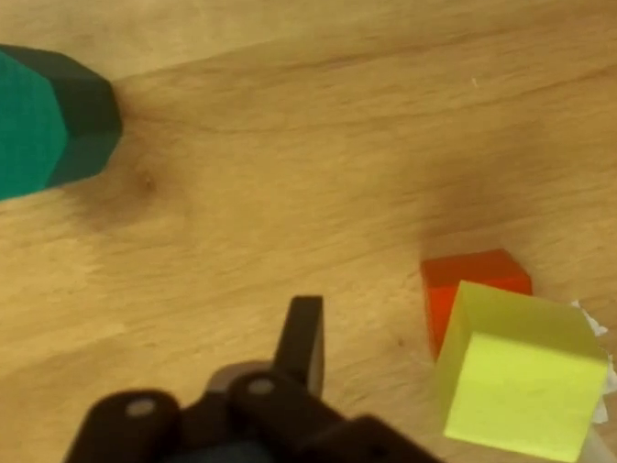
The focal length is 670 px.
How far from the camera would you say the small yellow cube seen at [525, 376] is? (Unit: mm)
In this image, the depth of the small yellow cube seen at [525, 376] is roughly 148 mm.
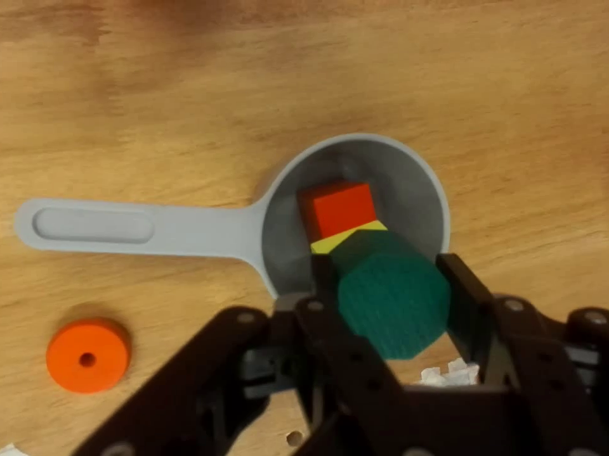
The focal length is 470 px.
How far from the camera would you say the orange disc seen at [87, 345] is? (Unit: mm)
In this image, the depth of the orange disc seen at [87, 345] is roughly 218 mm.
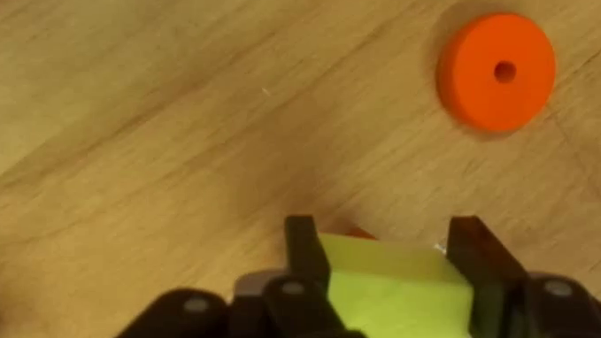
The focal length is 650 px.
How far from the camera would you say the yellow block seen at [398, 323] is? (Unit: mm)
In this image, the depth of the yellow block seen at [398, 323] is roughly 149 mm.
